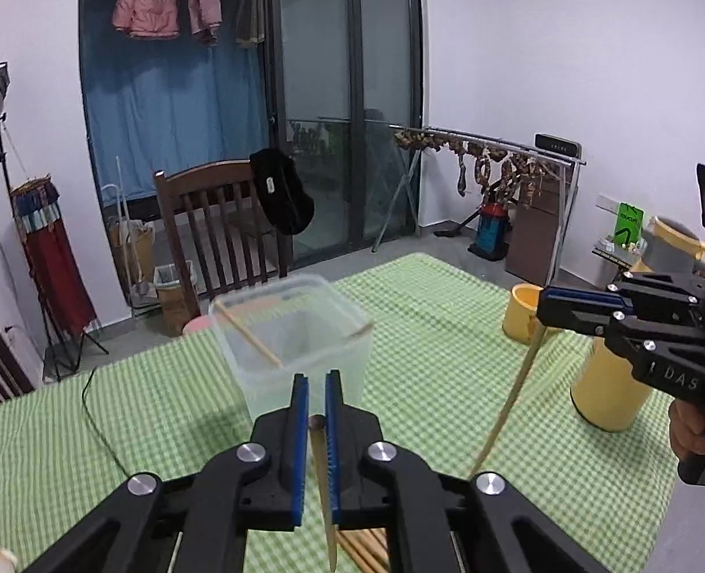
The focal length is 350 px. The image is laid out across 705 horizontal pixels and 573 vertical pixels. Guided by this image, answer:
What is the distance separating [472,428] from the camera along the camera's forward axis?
0.44 meters

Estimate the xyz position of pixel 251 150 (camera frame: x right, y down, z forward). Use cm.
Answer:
(-86.5, -121.1, 286.1)

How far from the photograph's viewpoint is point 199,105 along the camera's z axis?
2480 mm

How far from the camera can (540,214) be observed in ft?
6.70

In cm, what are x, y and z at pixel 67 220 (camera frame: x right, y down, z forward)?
(-132.8, -32.7, 124.1)

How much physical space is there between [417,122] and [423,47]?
62.9 centimetres

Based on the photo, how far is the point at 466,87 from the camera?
236.9 centimetres

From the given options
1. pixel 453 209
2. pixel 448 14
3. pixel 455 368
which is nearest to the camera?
pixel 455 368

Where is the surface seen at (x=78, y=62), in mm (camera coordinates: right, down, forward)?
(-1213, -1063, 997)

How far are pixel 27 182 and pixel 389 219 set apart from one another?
8.002 feet

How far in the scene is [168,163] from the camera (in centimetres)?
255.1

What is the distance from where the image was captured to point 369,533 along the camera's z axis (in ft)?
1.01

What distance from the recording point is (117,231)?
193.9 cm

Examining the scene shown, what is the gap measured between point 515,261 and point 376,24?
6.318 ft

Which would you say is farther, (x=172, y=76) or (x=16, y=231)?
(x=172, y=76)

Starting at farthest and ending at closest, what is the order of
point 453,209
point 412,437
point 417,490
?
point 453,209, point 412,437, point 417,490

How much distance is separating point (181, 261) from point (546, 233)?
82.67 inches

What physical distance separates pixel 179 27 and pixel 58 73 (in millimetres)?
1327

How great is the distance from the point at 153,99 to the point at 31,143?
1555 mm

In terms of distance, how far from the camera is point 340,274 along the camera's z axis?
234.5 centimetres

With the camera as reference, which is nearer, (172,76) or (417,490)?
(417,490)

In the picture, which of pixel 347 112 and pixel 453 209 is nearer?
pixel 347 112

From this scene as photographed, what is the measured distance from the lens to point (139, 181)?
2.44 meters
